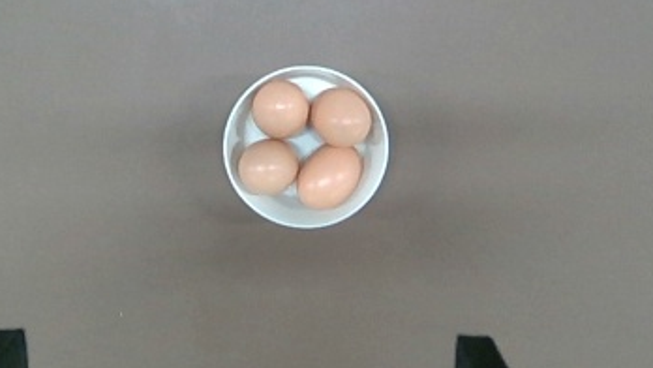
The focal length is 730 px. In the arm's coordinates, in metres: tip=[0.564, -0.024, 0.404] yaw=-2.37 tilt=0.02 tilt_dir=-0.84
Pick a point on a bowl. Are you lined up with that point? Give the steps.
Bowl: pixel (280, 209)
Where the gripper would land: (275, 123)
Offset right in the picture ≈ 0.003 m
Offset up in the picture ≈ -0.066 m
Picture right, in the arm's axes = (cos(yaw), sin(yaw)) = (cos(-2.37), sin(-2.37)) = (-0.717, -0.697)
Picture up, in the arm's axes = (-sin(yaw), cos(yaw)) = (0.697, -0.717)
Move = offset right × picture right + offset up × picture up = 0.003 × (-0.717, -0.697) + (-0.066) × (0.697, -0.717) = (-0.048, 0.045) m
Goal = tip + move = (0.564, -0.024) + (-0.048, 0.045) = (0.516, 0.021) m
Length of the move = √((-0.048)² + 0.045²) = 0.066 m
Lined up (within 0.02 m)? 0.066 ≥ 0.02, so no
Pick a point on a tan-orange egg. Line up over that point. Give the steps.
Tan-orange egg: pixel (267, 166)
Where the gripper would land: (275, 123)
Offset right in the picture ≈ -0.006 m
Offset up in the picture ≈ -0.030 m
Picture right, in the arm's axes = (cos(yaw), sin(yaw)) = (cos(-2.37), sin(-2.37)) = (-0.717, -0.697)
Picture up, in the arm's axes = (-sin(yaw), cos(yaw)) = (0.697, -0.717)
Move = offset right × picture right + offset up × picture up = -0.006 × (-0.717, -0.697) + (-0.030) × (0.697, -0.717) = (-0.017, 0.026) m
Goal = tip + move = (0.564, -0.024) + (-0.017, 0.026) = (0.547, 0.002) m
Length of the move = √((-0.017)² + 0.026²) = 0.031 m
Lined up already (within 0.02 m)? 0.031 ≥ 0.02, so no
